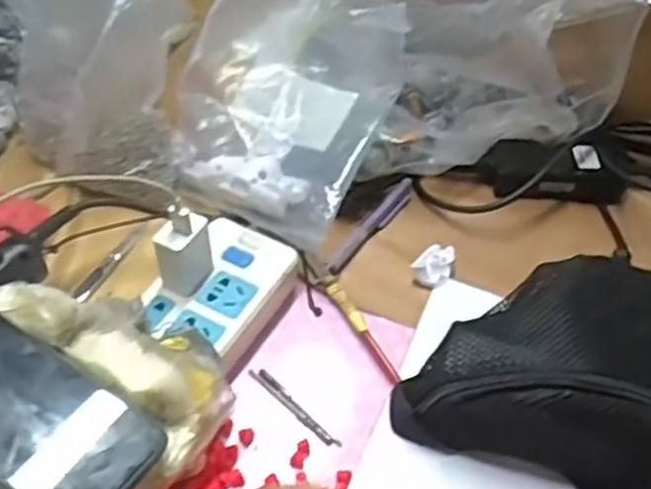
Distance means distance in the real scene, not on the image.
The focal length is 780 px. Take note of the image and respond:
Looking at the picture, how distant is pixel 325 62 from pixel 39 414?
413 mm

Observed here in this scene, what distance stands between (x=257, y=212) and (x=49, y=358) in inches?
8.79

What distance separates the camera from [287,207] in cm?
63.5

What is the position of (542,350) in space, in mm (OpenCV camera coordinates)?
(140, 69, 500)

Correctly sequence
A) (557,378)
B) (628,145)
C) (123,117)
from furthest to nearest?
(628,145)
(123,117)
(557,378)

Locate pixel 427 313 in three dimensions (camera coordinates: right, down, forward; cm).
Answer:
(7.9, 5.4, 60.4)

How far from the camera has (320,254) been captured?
63.6 cm

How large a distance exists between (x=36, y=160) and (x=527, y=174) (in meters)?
0.441

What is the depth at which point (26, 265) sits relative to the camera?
0.546 m

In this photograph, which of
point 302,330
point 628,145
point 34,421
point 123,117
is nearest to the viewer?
point 34,421

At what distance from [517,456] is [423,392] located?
0.077m

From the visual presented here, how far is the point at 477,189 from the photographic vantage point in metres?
0.745

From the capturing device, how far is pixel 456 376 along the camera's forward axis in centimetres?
50.1

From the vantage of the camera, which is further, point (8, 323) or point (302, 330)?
point (302, 330)

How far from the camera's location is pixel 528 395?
484mm

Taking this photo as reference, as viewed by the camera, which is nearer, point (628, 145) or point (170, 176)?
point (170, 176)

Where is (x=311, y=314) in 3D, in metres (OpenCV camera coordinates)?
(-0.011, 0.055, 0.608)

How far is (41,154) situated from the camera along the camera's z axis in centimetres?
70.6

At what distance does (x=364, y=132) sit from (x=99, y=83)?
219 mm

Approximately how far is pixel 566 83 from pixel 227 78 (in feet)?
1.054

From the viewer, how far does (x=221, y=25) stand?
713 mm

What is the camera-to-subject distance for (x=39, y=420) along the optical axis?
430mm

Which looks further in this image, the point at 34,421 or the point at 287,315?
the point at 287,315
